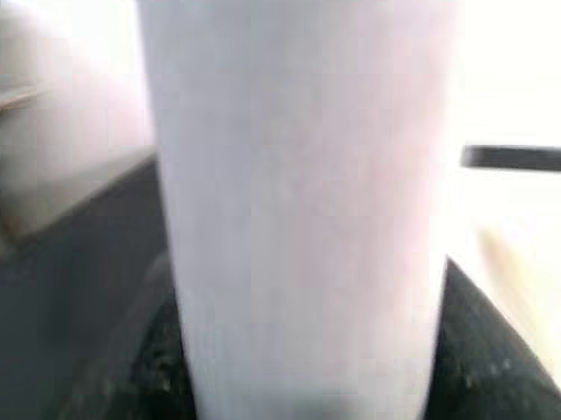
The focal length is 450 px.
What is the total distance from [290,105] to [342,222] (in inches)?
0.59

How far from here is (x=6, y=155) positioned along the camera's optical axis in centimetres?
80.9

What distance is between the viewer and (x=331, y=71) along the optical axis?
0.164 feet

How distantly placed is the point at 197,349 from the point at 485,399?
3.8 centimetres

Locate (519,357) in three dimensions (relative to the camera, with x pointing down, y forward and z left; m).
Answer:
(0.020, 0.063, -0.032)

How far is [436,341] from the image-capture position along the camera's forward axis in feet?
0.210

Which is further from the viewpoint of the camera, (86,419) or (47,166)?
(47,166)

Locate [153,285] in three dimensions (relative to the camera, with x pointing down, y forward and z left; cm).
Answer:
(1.2, 7.3, 2.1)

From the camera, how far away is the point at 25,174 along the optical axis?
821 millimetres

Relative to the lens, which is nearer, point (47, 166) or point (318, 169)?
point (318, 169)

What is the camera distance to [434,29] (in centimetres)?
5.2

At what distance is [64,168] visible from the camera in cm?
81.0

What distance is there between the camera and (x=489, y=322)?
0.066m

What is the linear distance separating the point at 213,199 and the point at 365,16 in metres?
0.027

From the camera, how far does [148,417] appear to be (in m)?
0.060

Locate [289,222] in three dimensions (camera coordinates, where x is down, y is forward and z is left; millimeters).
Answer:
(1, 54, -1)

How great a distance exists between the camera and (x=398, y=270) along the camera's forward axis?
2.20 inches

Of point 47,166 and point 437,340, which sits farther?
point 47,166

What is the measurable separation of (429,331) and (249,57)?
42mm

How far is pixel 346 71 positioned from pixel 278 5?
10mm
